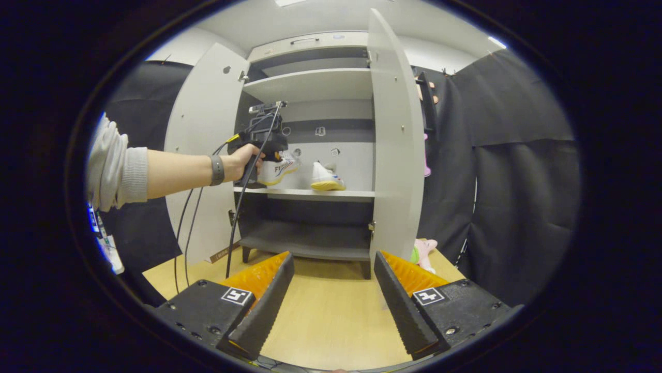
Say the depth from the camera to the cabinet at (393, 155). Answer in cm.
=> 25.9 centimetres
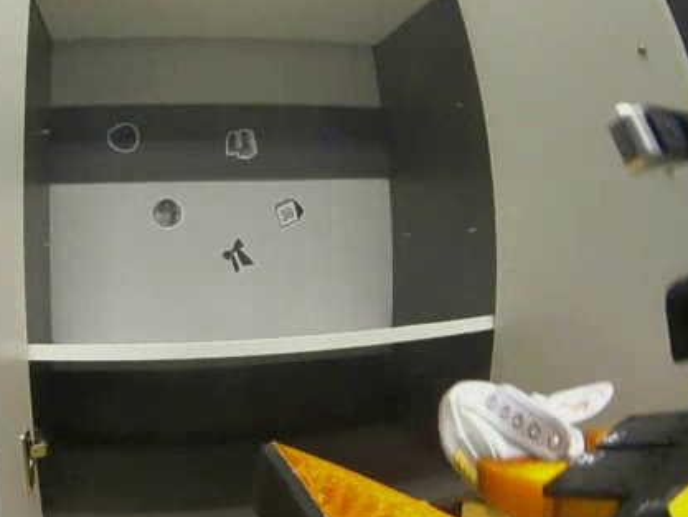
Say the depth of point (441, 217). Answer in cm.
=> 63.8 centimetres
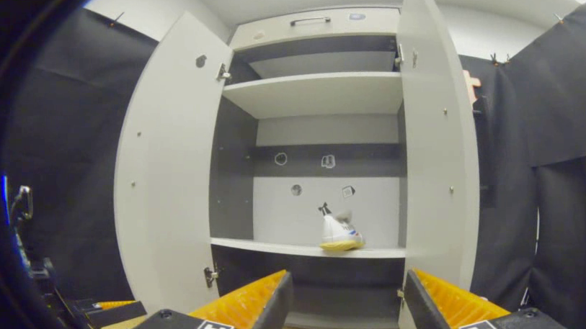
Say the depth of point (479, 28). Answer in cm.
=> 93.4 centimetres
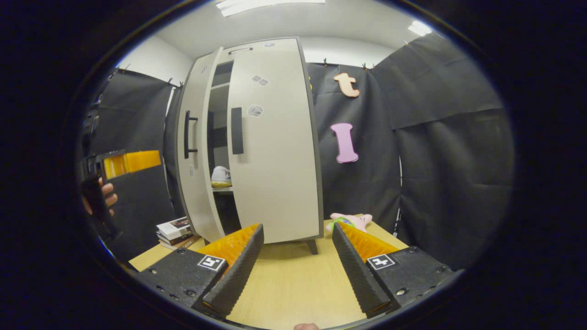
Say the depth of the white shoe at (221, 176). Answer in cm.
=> 44.2 centimetres
